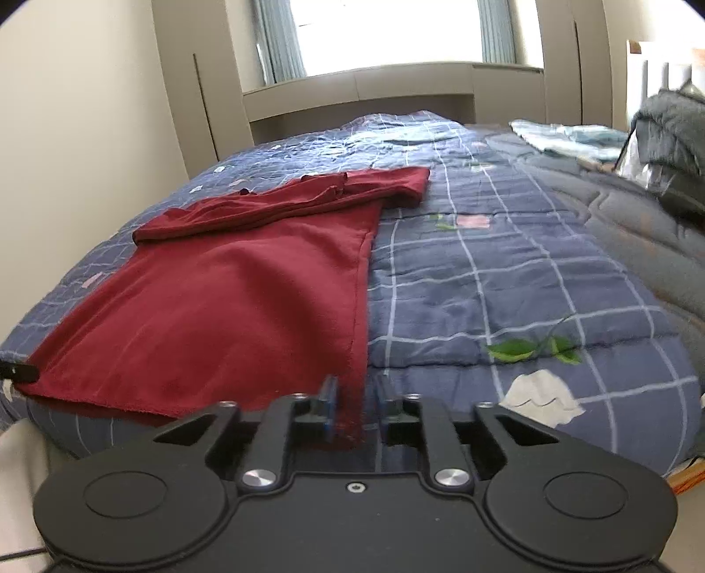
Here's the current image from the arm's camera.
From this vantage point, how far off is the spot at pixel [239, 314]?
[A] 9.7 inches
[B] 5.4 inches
[A]
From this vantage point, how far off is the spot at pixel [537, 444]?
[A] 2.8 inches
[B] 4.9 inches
[A]
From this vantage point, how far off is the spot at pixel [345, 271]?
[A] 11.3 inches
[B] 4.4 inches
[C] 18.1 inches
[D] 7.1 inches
[A]
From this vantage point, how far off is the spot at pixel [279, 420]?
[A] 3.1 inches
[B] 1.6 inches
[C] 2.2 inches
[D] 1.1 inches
[A]
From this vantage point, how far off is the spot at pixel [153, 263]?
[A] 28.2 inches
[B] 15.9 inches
[B]
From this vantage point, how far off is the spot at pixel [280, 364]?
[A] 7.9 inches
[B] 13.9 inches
[A]
